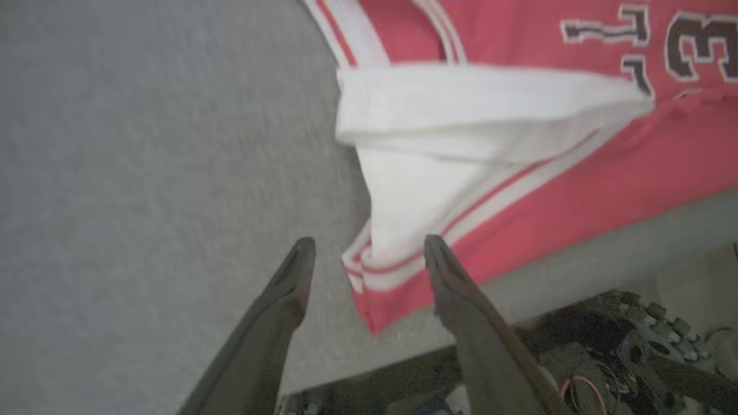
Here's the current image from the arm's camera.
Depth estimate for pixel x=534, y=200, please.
Approximately 0.150 metres
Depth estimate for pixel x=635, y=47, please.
Approximately 0.161 metres
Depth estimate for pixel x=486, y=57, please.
Approximately 0.145 metres
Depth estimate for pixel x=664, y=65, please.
Approximately 0.164 metres
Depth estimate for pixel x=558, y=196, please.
Approximately 0.152 metres
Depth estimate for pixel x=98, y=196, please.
Approximately 0.106 metres
